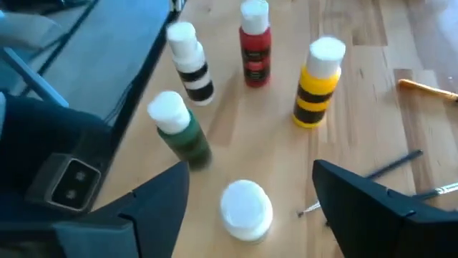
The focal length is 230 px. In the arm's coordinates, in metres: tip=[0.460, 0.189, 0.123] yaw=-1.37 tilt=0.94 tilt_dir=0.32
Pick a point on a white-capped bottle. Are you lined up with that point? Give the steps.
White-capped bottle: at (245, 208)
Spot straight below the gripper: (260, 188)
Error right in the picture ≈ -0.008 m
Error up in the picture ≈ -0.011 m
Picture right, in the arm's axes = (cos(yaw), sin(yaw)) = (cos(-1.37), sin(-1.37)) = (0.199, -0.980)
Picture up, in the arm's axes = (-sin(yaw), cos(yaw)) = (0.980, 0.199)
Move = error right × picture right + error up × picture up = -0.008 × (0.199, -0.980) + (-0.011) × (0.980, 0.199) = (-0.012, 0.006) m
Target = tip + move = (0.460, 0.189) + (-0.012, 0.006) = (0.448, 0.195) m
Length of the move = √((-0.012)² + 0.006²) = 0.013 m
Lined up (within 0.02 m)? 0.013 < 0.02, so yes
